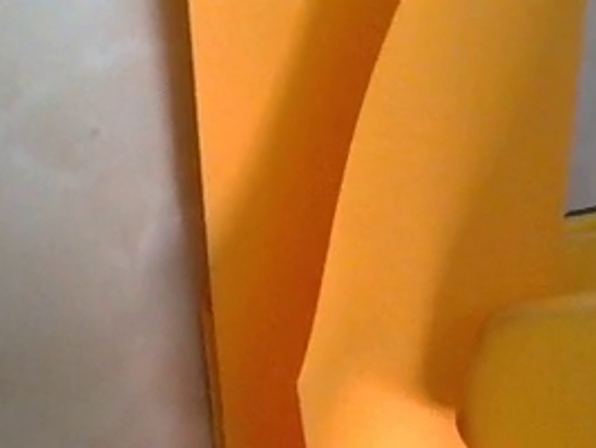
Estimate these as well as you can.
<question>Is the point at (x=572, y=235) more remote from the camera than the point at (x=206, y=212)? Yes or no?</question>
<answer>yes</answer>
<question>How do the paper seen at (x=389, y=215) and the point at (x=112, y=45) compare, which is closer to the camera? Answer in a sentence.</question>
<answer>In the comparison between the paper seen at (x=389, y=215) and the point at (x=112, y=45), the closer to the camera is the point at (x=112, y=45).</answer>
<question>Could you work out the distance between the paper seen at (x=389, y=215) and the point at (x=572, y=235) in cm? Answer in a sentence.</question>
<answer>The distance from the paper seen at (x=389, y=215) to the point at (x=572, y=235) is 3.8cm.</answer>
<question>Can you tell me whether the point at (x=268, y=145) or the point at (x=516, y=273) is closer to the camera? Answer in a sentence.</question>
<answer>Comparing the point at (x=268, y=145) and the point at (x=516, y=273), the smaller distance from the camera belongs to the point at (x=268, y=145).</answer>
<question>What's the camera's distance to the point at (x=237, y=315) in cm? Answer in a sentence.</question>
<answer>Looking through the camera, the point at (x=237, y=315) is about 8.2cm away.</answer>
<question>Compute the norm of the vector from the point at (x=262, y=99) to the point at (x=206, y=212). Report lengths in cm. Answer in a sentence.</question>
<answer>From the point at (x=262, y=99) to the point at (x=206, y=212) it is 1.1cm.</answer>
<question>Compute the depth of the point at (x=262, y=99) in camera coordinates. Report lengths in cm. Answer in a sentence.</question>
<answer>Measured from the camera, the point at (x=262, y=99) is 8.1cm away.</answer>
